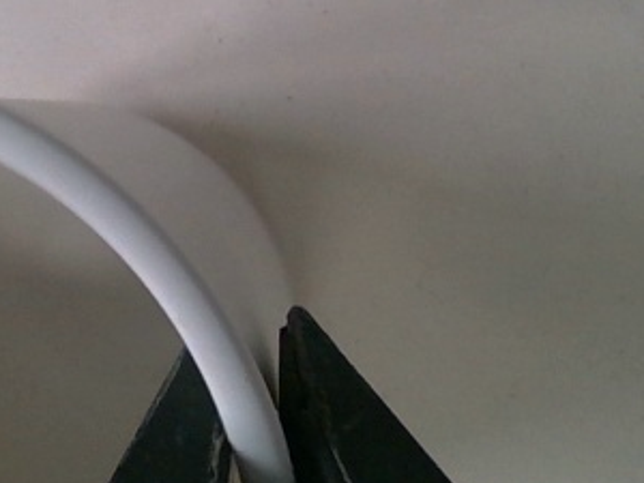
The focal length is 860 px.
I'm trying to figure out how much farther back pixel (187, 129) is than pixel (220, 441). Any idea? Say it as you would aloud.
Nine centimetres
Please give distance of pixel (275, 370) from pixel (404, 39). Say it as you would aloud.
Nine centimetres
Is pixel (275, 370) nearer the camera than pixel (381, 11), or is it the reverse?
Pixel (275, 370)
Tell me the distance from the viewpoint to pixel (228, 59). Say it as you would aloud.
Sixteen centimetres
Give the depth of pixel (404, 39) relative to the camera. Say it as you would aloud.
Sixteen centimetres
